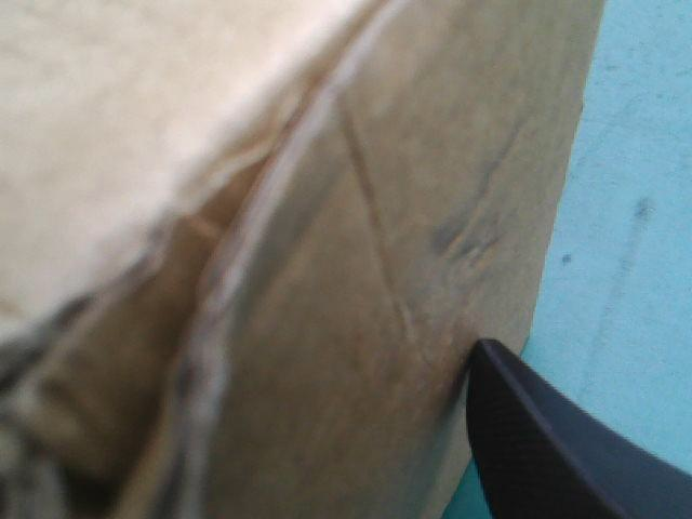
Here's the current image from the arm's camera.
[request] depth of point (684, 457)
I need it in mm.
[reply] 180 millimetres.
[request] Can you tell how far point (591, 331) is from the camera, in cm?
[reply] 20.4 centimetres.
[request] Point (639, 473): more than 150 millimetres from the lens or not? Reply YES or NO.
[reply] NO.
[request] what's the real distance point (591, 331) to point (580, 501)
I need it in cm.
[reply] 14.9 centimetres.
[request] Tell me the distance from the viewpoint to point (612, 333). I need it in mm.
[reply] 202 millimetres.
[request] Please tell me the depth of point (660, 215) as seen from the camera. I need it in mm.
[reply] 217 millimetres.
